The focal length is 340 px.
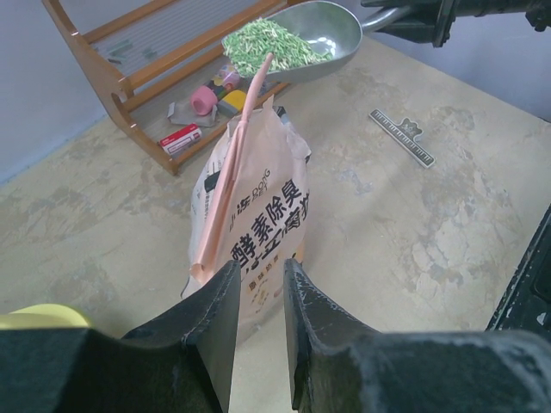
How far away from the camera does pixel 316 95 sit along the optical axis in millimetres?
652

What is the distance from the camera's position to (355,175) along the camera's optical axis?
559 mm

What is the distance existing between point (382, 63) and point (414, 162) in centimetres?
26.2

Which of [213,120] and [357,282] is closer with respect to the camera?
[357,282]

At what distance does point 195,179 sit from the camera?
1.817 ft

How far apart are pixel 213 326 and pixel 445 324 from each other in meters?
0.45

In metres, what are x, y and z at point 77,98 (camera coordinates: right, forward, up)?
(-0.353, 0.578, 0.194)

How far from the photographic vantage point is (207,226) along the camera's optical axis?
209mm

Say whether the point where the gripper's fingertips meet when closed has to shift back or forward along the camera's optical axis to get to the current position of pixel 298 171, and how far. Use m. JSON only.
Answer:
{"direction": "forward", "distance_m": 0.183}

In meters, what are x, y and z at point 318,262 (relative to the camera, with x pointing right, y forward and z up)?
(0.055, 0.484, -0.077)

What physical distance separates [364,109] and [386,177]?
0.519 ft

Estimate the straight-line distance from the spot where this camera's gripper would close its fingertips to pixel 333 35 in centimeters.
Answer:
30.3

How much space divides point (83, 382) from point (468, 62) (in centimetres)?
82.4

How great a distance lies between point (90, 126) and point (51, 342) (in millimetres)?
686

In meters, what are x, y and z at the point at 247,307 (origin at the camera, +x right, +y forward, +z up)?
(-0.031, 0.319, -0.094)

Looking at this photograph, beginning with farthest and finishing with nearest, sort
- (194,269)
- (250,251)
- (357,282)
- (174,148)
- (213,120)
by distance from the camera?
(213,120) → (174,148) → (357,282) → (250,251) → (194,269)

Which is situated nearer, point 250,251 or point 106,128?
point 250,251

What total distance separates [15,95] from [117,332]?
390mm

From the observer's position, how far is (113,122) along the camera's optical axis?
0.61 meters

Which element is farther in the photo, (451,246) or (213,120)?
(213,120)

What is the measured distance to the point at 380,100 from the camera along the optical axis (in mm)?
648

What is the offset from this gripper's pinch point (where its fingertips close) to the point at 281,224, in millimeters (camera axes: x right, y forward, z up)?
(9, 168, 11)

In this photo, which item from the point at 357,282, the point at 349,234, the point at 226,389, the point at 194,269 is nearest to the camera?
the point at 226,389

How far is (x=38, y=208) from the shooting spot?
52.5 centimetres

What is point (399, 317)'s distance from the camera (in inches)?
17.55

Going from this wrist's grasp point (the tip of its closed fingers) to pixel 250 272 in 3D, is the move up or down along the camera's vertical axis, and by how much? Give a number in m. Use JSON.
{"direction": "down", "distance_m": 0.030}

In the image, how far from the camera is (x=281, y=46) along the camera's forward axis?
0.31 meters
